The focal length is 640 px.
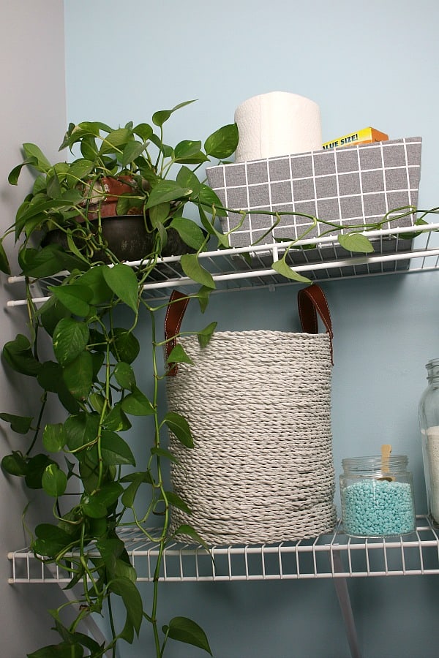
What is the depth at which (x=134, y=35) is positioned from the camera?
133 cm

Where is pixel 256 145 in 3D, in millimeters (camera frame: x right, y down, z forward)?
(60, -296, 1024)

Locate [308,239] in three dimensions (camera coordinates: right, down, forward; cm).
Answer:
(13, -13, 96)

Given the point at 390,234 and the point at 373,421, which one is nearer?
the point at 390,234

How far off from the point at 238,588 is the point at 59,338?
2.03ft

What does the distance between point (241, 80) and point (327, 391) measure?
658 mm

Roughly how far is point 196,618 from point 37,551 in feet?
1.41

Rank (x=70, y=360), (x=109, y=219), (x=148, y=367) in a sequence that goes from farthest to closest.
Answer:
(x=148, y=367)
(x=109, y=219)
(x=70, y=360)

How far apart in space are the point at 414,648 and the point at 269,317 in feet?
2.04

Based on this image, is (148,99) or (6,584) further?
(148,99)

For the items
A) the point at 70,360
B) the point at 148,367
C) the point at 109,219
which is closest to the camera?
the point at 70,360

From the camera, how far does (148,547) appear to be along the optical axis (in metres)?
1.00

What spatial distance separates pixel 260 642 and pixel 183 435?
18.9 inches

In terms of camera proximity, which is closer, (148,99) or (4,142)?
(4,142)

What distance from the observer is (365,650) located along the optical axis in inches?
42.6

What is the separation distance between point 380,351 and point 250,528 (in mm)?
416

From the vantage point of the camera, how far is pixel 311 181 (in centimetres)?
96

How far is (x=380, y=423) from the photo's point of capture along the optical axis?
1.12 m

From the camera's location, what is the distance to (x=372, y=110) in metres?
1.18

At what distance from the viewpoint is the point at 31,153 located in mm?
1120

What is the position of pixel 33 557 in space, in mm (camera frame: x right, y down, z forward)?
(-289, 355, 986)

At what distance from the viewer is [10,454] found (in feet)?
3.36

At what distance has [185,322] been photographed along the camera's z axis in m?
1.23
